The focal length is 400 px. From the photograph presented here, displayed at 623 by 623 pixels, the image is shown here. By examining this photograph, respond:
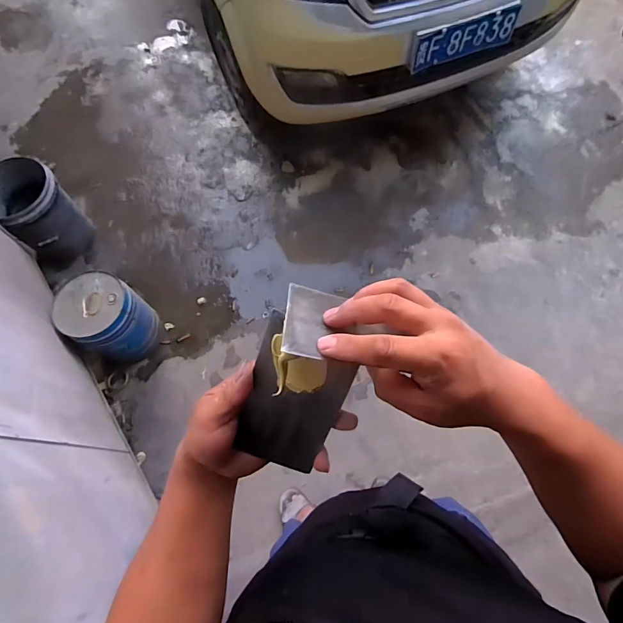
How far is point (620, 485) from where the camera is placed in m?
0.274

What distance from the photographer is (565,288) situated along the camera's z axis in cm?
171.5

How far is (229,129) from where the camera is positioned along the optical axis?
220.0 centimetres

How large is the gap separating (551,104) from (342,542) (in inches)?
103.82

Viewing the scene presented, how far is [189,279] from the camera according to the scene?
1.844 metres

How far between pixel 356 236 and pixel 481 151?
87.3 cm

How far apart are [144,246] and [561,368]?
1.885 m

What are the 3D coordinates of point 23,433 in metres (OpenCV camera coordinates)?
(-0.644, 0.272, 0.884)

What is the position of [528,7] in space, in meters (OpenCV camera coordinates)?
(0.852, -1.197, 1.559)

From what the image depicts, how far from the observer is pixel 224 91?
2317 mm

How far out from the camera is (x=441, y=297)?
1.727m

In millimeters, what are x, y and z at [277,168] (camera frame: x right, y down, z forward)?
(-179, -748, 2071)

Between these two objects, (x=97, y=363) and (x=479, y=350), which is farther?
(x=97, y=363)

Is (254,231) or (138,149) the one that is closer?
(254,231)

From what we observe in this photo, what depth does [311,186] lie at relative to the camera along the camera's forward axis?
2041mm

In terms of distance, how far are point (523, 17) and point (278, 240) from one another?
4.412 ft

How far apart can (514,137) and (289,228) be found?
4.339ft

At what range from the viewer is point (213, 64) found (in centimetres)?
240.3

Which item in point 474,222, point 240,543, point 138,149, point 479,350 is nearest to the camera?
point 479,350

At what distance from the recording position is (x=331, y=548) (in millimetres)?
364

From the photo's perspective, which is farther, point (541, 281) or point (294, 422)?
point (541, 281)

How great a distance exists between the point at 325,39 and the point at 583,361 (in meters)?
1.528

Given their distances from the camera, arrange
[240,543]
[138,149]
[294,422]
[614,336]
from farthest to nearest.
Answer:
[138,149] → [614,336] → [240,543] → [294,422]
